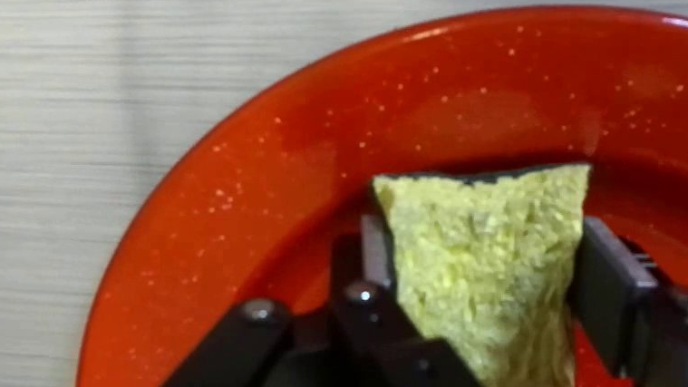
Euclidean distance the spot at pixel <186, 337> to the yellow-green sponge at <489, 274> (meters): 0.082
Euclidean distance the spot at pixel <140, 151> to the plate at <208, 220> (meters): 0.043
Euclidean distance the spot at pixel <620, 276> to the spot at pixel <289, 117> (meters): 0.081
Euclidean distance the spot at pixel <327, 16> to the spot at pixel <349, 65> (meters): 0.031
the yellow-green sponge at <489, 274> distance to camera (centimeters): 15.3
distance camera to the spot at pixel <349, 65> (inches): 5.9
